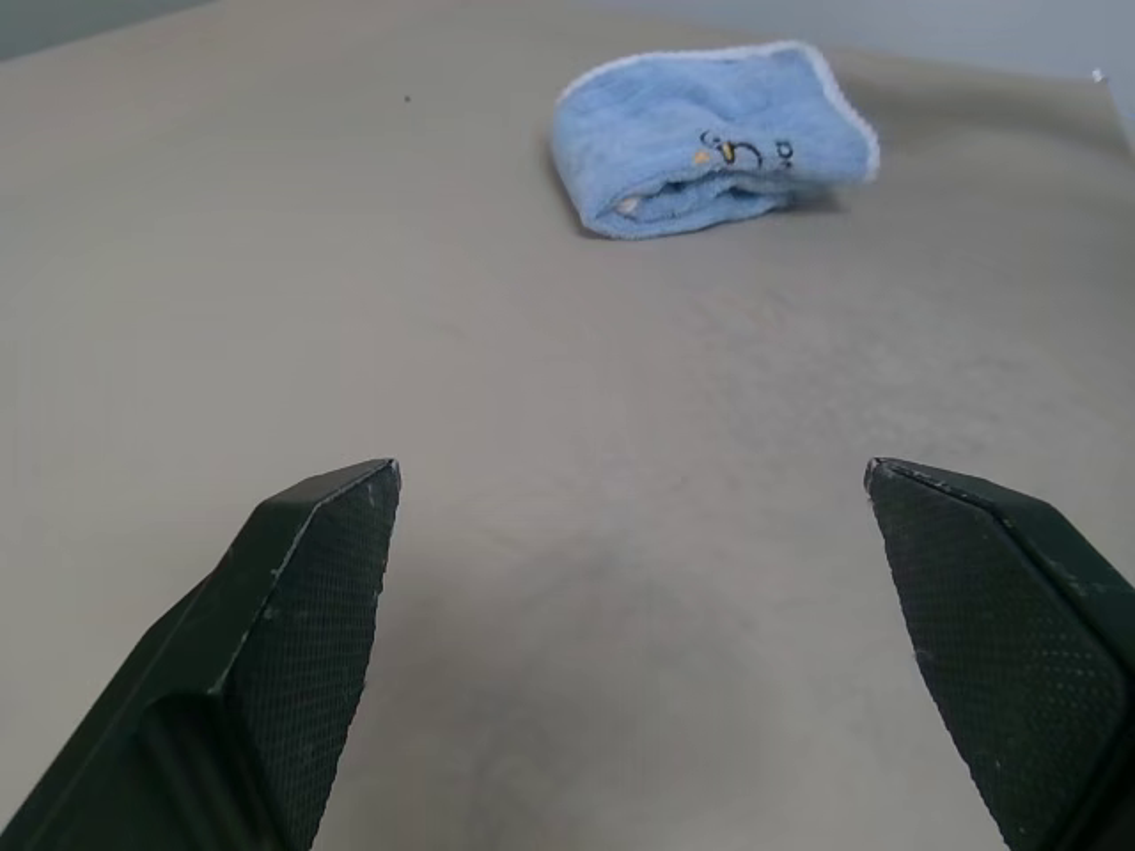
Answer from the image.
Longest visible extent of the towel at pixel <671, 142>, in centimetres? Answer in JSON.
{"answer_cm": 15.3}
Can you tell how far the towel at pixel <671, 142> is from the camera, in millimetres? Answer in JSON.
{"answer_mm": 329}
